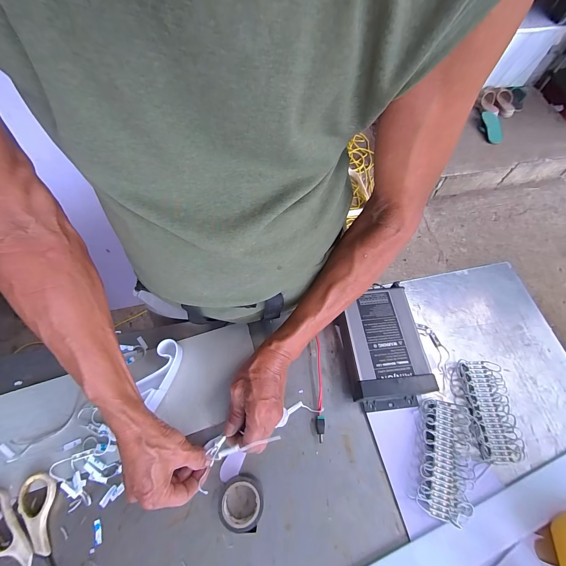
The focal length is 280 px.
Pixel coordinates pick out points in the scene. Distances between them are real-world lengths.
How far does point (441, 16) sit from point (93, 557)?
0.608 metres

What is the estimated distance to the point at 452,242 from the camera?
150.6 centimetres

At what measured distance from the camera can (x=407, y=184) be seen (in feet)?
0.899

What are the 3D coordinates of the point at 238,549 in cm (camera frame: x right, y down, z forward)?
(-5.6, 33.3, 34.8)

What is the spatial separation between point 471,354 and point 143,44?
555 mm

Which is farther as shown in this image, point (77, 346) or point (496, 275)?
point (496, 275)

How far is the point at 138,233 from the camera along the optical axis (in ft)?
0.890

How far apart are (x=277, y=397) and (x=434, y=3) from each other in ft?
1.222

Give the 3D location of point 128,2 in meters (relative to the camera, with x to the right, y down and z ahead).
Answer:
(-0.076, -0.138, 0.136)

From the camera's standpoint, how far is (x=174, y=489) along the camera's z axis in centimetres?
32.8

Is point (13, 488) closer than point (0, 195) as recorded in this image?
No

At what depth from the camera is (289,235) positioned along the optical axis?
28.8 cm

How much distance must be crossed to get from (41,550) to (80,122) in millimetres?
478

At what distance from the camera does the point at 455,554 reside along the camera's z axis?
34.5 centimetres

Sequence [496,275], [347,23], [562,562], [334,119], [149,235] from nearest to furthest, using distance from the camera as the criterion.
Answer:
[347,23] → [334,119] → [149,235] → [562,562] → [496,275]

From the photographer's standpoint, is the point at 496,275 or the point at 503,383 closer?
the point at 503,383

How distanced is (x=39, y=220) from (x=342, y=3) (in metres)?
0.306

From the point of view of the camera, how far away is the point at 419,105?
0.699 ft

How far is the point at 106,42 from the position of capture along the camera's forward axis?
5.93 inches

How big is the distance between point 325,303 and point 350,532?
296 mm

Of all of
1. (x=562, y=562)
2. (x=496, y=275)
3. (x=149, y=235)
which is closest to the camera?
(x=149, y=235)

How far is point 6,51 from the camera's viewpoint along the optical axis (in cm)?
16.3

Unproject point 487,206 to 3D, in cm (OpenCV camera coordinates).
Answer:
(118.8, -44.6, 161.9)
